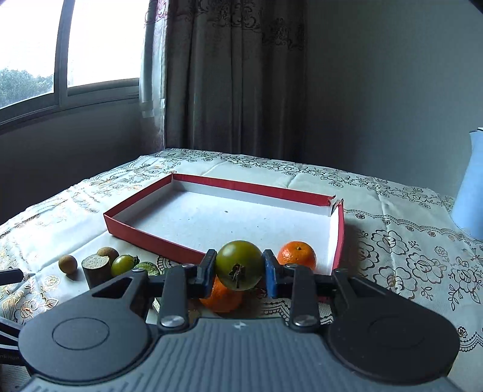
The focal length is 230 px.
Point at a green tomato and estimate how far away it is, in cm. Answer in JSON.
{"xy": [240, 263], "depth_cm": 11.7}
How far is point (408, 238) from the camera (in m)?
0.297
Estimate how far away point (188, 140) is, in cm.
84.4
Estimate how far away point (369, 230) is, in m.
0.323
